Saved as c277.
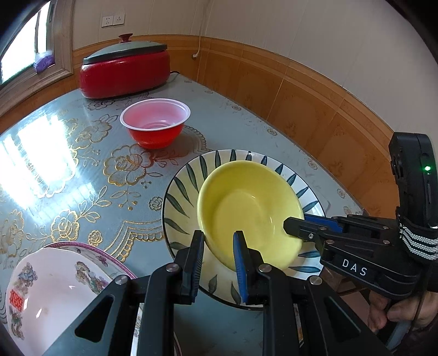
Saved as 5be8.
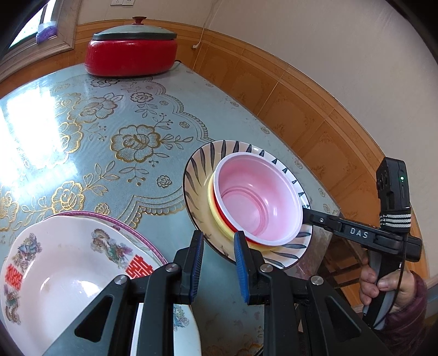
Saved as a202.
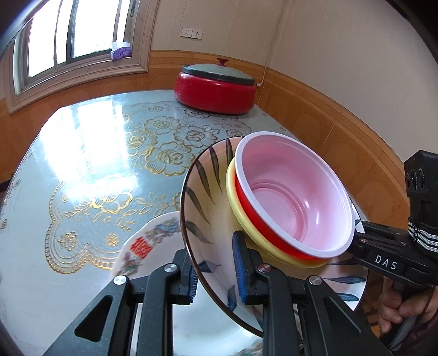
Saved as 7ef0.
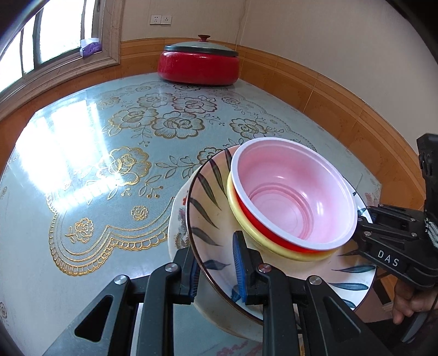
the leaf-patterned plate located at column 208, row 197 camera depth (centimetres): 13.0
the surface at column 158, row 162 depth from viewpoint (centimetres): 24.0
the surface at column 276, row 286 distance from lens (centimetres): 6.3
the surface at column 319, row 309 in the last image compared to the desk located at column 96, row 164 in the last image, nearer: surface at column 319, row 309 in the last image
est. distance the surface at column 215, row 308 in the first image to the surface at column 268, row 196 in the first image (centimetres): 13.9
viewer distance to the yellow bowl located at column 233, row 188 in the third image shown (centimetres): 10.7
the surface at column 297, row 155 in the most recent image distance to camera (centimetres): 15.7
